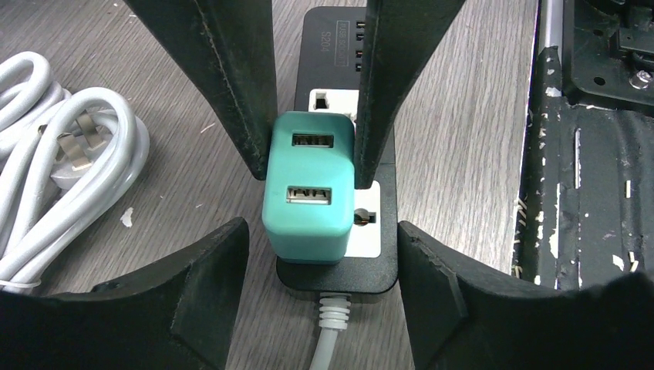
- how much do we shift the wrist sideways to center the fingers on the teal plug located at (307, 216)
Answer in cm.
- The left-right offset of the teal plug with respect to the end effector is 0.3 cm to the left.
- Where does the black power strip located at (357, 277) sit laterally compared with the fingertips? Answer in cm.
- For the fingers to line up with the black power strip located at (357, 277), the hand should shift 1.4 cm to the right.
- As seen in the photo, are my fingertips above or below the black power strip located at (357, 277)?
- The fingertips appear above the black power strip located at (357, 277) in the photo.
